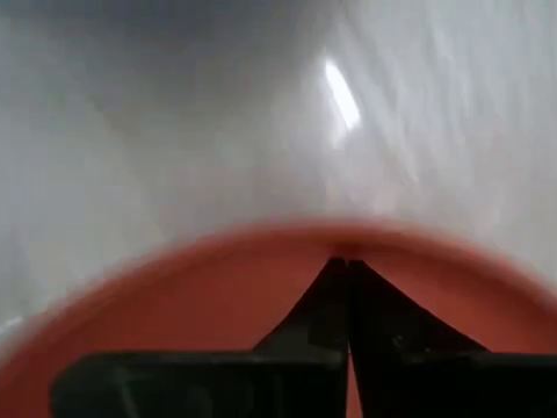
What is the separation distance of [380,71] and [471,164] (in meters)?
0.050

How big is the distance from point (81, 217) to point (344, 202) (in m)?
0.099

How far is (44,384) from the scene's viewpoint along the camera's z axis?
15.1 centimetres

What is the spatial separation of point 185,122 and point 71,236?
61 mm

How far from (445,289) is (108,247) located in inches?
5.14

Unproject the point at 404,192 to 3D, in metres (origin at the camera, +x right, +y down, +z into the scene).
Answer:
(0.049, -0.006, 0.141)

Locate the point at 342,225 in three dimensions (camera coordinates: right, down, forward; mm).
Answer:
(25, 6, 143)

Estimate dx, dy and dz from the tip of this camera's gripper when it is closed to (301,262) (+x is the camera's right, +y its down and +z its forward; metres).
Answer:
(-0.011, 0.001, 0.036)

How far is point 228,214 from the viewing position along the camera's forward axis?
0.475 feet

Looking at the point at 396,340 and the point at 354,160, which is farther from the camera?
the point at 354,160

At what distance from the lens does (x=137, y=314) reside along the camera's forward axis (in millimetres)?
147

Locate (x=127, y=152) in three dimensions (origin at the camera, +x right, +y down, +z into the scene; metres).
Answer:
(-0.056, -0.021, 0.145)

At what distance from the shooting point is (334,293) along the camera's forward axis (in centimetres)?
8.1

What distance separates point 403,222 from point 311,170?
0.134 feet

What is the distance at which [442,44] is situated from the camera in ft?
0.449

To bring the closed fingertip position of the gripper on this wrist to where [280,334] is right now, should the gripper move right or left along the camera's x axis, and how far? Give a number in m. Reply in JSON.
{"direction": "left", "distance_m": 0.020}

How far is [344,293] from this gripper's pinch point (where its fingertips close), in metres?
0.027

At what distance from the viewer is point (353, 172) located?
0.142m

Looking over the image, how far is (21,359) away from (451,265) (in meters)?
0.169

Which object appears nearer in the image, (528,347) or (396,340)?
(396,340)

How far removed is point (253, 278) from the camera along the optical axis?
0.145 meters

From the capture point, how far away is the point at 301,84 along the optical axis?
0.460ft

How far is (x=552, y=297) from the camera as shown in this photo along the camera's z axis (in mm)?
142

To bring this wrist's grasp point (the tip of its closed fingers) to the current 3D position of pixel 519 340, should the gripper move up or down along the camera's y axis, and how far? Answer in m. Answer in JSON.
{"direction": "down", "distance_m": 0.034}

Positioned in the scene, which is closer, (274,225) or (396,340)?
(396,340)
